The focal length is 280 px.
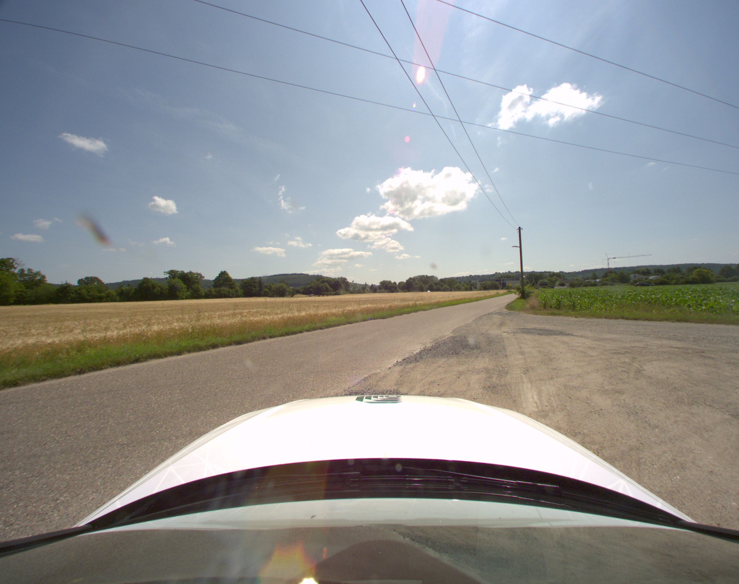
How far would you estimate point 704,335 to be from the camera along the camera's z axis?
7.60m

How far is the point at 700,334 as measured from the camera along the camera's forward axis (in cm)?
766

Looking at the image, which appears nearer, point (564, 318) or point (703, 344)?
point (703, 344)

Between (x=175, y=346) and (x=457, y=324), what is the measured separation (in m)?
9.72

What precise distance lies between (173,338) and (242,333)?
2017 mm

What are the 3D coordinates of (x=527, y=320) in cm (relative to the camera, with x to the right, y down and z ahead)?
(666, 132, 1203)

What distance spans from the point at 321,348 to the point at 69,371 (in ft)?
15.4

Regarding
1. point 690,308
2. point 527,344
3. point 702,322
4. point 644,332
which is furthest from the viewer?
point 690,308

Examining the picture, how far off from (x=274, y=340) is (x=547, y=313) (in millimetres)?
13303

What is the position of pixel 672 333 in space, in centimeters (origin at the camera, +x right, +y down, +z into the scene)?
(870, 124, 808)

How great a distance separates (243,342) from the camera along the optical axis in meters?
7.97

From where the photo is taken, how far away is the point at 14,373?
15.5ft

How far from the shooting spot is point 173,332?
8.07 meters

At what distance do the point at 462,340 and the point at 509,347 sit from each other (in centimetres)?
142

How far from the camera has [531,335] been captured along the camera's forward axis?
8464 millimetres

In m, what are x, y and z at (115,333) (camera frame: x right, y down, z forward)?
(-6.77, 1.10, 7.21)

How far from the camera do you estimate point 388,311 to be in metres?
16.2

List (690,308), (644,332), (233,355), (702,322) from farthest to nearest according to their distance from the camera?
1. (690,308)
2. (702,322)
3. (644,332)
4. (233,355)

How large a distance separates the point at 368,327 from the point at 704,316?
12080mm

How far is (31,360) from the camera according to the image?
5920mm

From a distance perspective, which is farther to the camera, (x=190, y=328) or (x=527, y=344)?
(x=190, y=328)

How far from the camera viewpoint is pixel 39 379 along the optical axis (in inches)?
186

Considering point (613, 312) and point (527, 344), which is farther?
point (613, 312)
